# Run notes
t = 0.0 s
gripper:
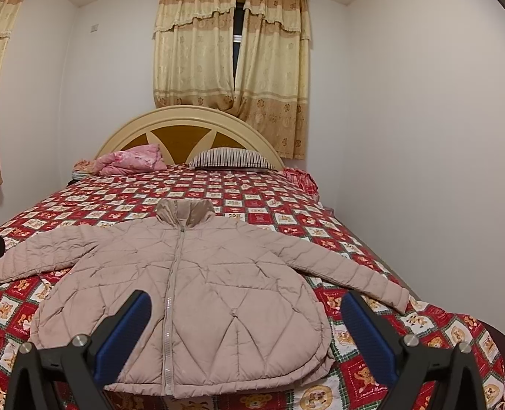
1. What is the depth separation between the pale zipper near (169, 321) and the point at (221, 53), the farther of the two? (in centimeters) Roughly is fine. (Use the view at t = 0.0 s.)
145
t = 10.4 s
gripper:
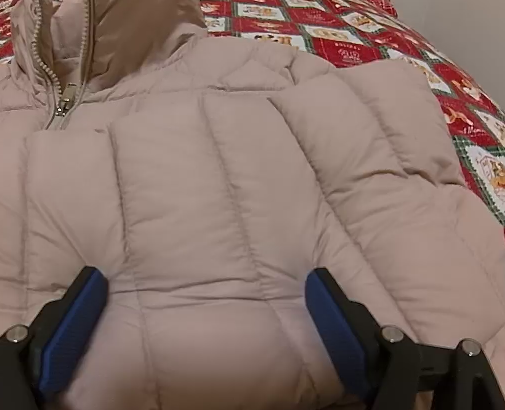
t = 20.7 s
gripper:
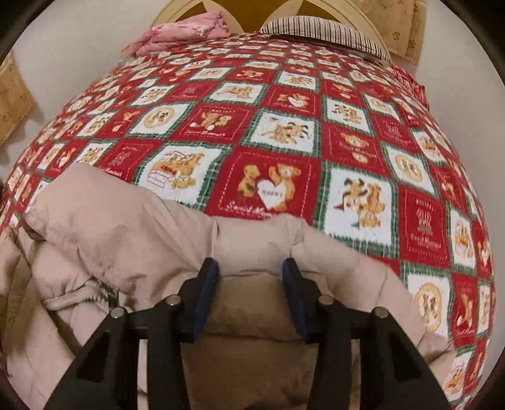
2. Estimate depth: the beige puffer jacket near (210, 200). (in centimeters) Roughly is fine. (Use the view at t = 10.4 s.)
12
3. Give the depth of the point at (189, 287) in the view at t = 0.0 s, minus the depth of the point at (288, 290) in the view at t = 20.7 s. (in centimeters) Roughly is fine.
25
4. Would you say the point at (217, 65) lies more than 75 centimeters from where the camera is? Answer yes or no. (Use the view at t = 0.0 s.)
yes
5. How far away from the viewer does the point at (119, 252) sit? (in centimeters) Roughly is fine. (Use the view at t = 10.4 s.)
11
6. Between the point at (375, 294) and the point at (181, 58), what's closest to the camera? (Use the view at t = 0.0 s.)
point at (375, 294)
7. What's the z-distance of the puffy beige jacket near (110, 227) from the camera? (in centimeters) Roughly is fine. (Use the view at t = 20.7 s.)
12
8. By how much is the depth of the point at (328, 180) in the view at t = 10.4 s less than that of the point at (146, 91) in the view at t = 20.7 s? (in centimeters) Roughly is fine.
14
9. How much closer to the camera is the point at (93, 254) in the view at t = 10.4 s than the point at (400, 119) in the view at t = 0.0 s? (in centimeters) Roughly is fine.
118
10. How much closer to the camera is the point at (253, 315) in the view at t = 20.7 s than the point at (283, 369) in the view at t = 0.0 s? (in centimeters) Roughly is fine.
12
